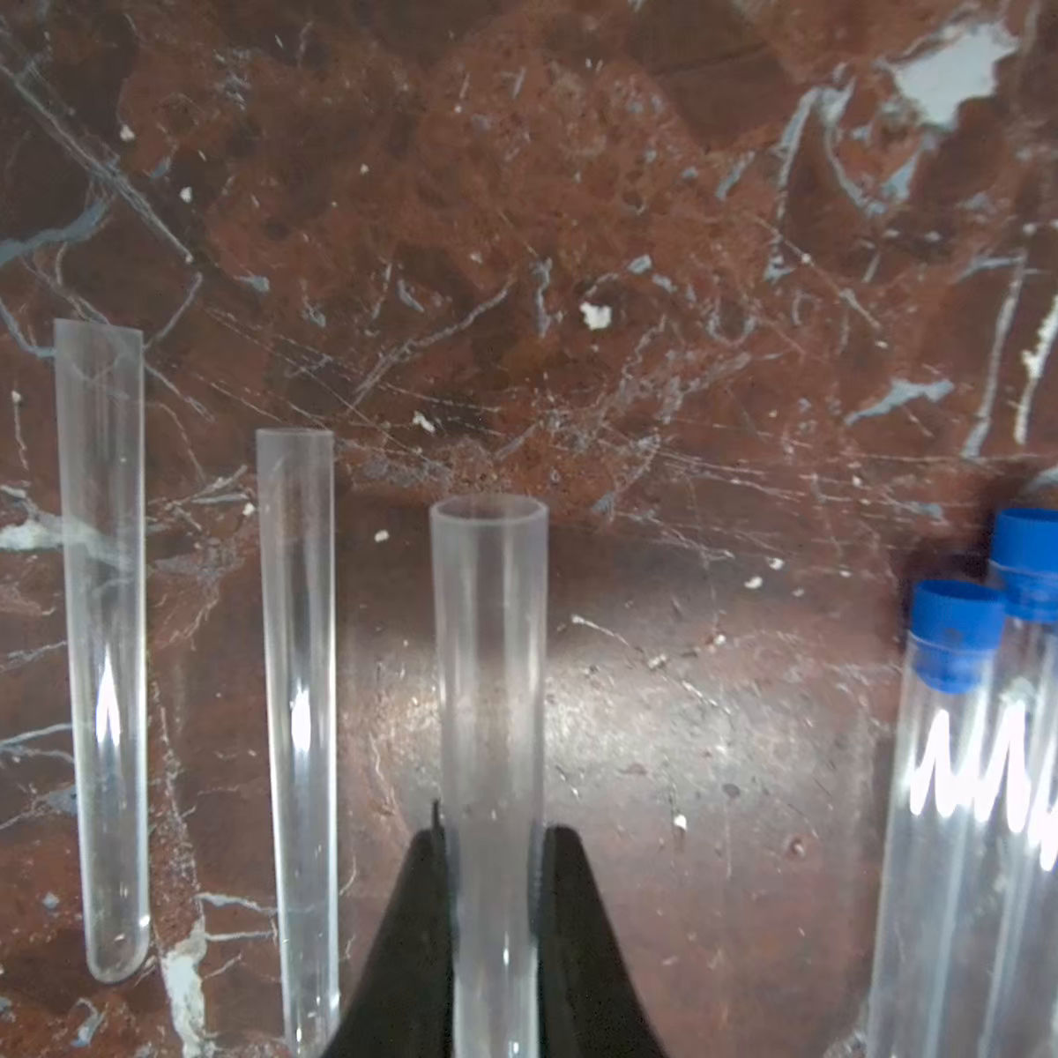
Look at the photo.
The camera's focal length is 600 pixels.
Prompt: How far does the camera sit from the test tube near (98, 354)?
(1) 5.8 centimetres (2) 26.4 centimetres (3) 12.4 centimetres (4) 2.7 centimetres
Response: (3)

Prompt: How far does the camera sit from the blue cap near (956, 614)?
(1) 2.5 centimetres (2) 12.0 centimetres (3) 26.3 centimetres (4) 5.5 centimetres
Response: (2)

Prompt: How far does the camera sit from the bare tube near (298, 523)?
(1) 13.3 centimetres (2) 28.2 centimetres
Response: (1)

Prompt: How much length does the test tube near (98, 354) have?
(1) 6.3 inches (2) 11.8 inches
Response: (1)

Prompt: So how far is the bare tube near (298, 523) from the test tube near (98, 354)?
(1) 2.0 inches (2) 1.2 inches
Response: (1)

